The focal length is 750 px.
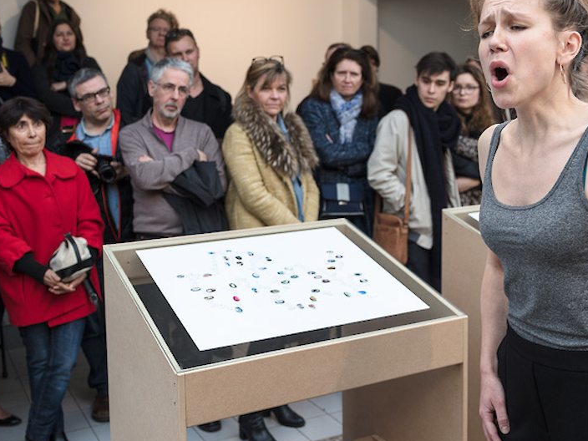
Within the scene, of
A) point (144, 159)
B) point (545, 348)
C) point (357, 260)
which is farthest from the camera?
point (144, 159)

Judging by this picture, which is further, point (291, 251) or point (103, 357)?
point (103, 357)

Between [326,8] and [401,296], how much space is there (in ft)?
19.3

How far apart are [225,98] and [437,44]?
4309mm

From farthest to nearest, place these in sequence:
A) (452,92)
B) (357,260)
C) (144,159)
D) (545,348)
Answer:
(452,92), (144,159), (357,260), (545,348)

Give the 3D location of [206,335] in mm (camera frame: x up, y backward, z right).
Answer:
(-262, -1723, -199)

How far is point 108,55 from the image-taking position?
6468mm

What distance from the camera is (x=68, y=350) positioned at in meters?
3.04

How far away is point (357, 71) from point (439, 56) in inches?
15.7

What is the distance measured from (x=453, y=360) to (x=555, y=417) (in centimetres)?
57

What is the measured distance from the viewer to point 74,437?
10.9ft

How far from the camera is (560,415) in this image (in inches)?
54.1

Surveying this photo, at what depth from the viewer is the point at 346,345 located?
5.88ft

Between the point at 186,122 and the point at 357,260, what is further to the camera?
the point at 186,122

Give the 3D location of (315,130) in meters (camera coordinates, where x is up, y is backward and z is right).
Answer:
(0.43, -3.63, 0.10)

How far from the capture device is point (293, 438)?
10.7 ft

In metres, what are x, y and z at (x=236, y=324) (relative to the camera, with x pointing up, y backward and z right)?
(-0.24, -1.78, -0.13)

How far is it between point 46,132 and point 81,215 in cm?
40

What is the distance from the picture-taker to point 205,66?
22.8ft

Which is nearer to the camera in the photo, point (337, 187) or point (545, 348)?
point (545, 348)

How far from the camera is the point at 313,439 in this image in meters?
3.24

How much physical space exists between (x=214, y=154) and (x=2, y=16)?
3606mm

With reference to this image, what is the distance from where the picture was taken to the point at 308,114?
367 cm
